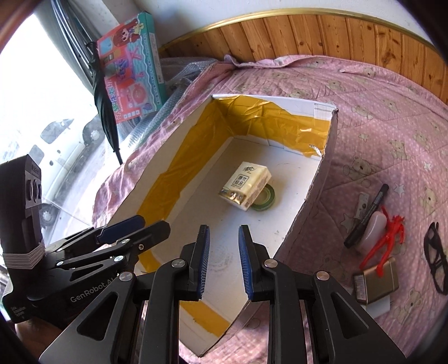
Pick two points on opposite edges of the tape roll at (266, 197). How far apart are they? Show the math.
Actual size ~ 4.5 cm
Opposite edges: (257, 211), (273, 188)
Size in pixels = sqrt((273 - 257)**2 + (211 - 188)**2) = 28 px
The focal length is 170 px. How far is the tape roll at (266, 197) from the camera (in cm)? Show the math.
Distance = focal length * actual size / size in pixels = 170 * 4.5 / 28 = 27.3 cm
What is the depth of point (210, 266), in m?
0.254
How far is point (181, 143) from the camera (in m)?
0.289
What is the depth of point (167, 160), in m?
0.278
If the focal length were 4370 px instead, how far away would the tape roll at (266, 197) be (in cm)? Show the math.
Distance = focal length * actual size / size in pixels = 4370 * 4.5 / 28 = 702.3 cm
